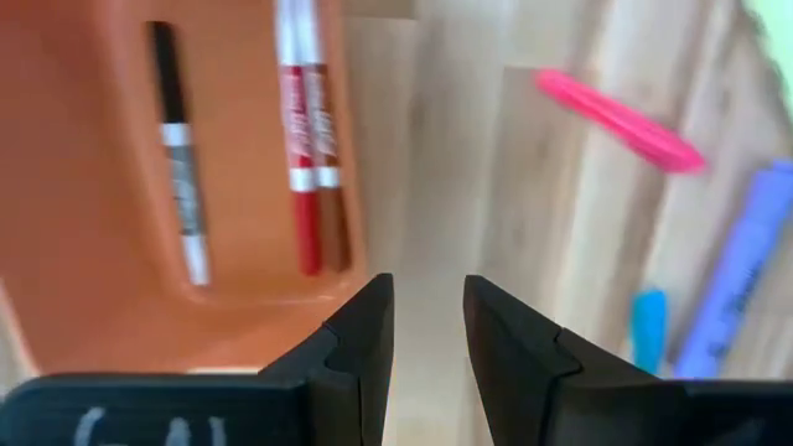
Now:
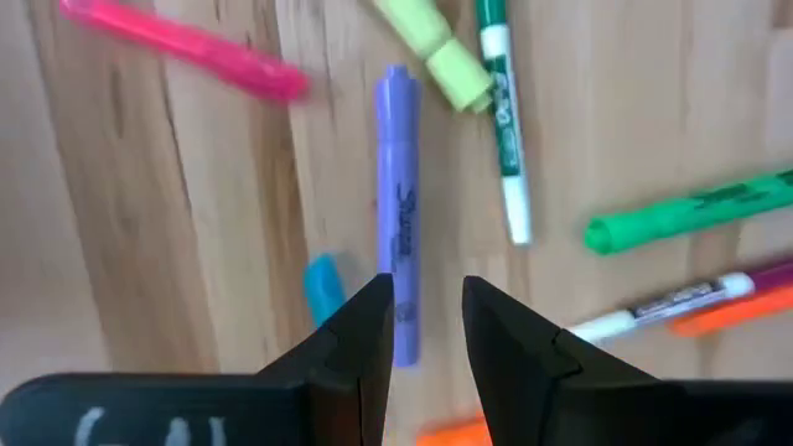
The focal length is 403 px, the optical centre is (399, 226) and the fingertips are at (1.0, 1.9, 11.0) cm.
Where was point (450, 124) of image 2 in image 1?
out of view
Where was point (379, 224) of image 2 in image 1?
[718, 279]
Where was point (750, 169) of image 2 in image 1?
out of view
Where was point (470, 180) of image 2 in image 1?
out of view
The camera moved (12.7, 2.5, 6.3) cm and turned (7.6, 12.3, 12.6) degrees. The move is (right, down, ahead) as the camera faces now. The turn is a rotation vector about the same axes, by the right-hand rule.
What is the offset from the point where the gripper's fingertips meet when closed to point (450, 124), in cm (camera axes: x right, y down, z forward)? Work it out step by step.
In image 1: out of view, so can't triangulate
Depth by eye ≈ 16.9 cm
Right of the camera = (x − centre x) × depth / focal length = (450 − 399) × 16.9 / 403 = 2.1 cm
Down from the camera = (y − centre y) × depth / focal length = (124 − 226) × 16.9 / 403 = -4.3 cm
Offset = (right, down, depth) − fingertips = (2.1, -4.3, 16.9) − (1.0, 1.9, 11.0) = (1.1, -6.2, 5.9) cm
Between the fingers? no
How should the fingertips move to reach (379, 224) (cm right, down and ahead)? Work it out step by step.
In image 1: (718, 279)
Lens distortion: small
Corrected for the turn = (718, 279) rotated by (-7.6, -12.3, -12.6) degrees = (608, 269)
Disparity in x = 608 − 379 = 229 px
Pixels from centre = 608 − 399 = 209 px
Depth = (focal length × move right − pixels from centre × move ahead) / disparity = (403 × 12.7 − 209 × 6.3) / 229 = (5118.1 − 1316.7) / 229 = 3801.4 / 229 = 16.6 cm
Right of the camera = (x − centre x) × depth / focal length = (379 − 399) × 16.6 / 403 = -0.8 cm
Down from the camera = (y − centre y) × depth / focal length = (224 − 226) × 16.6 / 403 = -0.1 cm
Offset = (right, down, depth) − fingertips = (-0.8, -0.1, 16.6) − (1.0, 1.9, 11.0) = (-1.8, -2.0, 5.6) cm
Between the fingers? no
